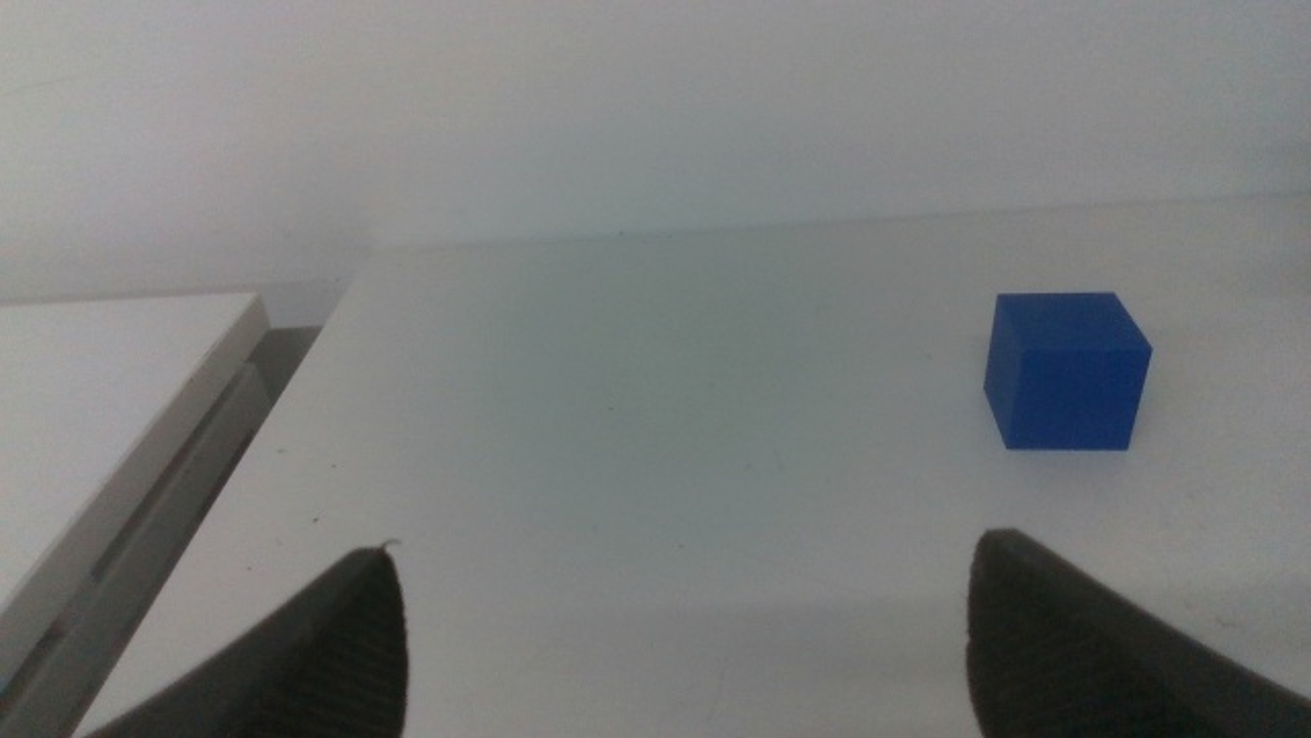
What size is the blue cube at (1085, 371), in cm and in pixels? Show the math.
Physical size ≈ 6.7 cm
Opposite edges: (986, 371), (1146, 371)
Size in the image = 1146 - 986 = 160 px
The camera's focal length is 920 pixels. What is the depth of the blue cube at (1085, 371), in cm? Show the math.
Distance = focal length · physical size / size in the image = 920 · 6.7 / 160 = 38.5 cm
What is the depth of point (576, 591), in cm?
35.9
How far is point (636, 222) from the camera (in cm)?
63.6
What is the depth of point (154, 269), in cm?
65.8
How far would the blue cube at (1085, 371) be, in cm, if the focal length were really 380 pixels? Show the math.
Distance = focal length · physical size / size in the image = 380 · 6.7 / 160 = 15.9 cm
